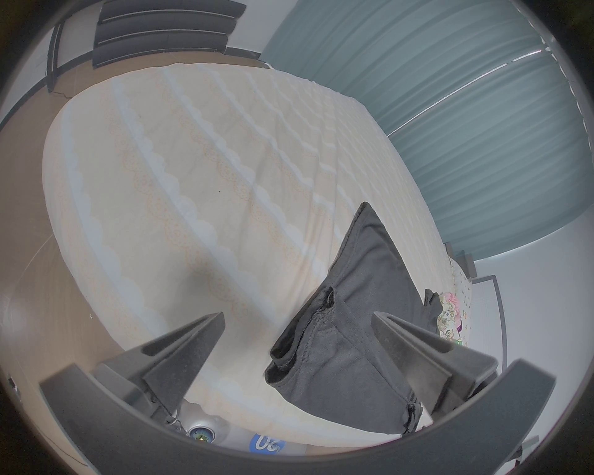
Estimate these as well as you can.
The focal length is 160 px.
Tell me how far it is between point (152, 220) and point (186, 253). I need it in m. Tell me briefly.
Point (152, 220) and point (186, 253) sit about 0.040 m from each other.
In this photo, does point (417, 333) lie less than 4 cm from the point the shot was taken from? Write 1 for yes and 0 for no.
0
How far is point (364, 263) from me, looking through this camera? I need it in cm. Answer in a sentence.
Seen from the camera, point (364, 263) lies at a depth of 24.1 cm.
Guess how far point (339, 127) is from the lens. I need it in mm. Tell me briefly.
The z-distance from the camera to point (339, 127) is 403 mm.
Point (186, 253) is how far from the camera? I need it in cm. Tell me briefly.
The z-distance from the camera to point (186, 253) is 11.4 cm.
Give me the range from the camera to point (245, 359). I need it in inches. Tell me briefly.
The camera sees point (245, 359) at a depth of 4.4 in.
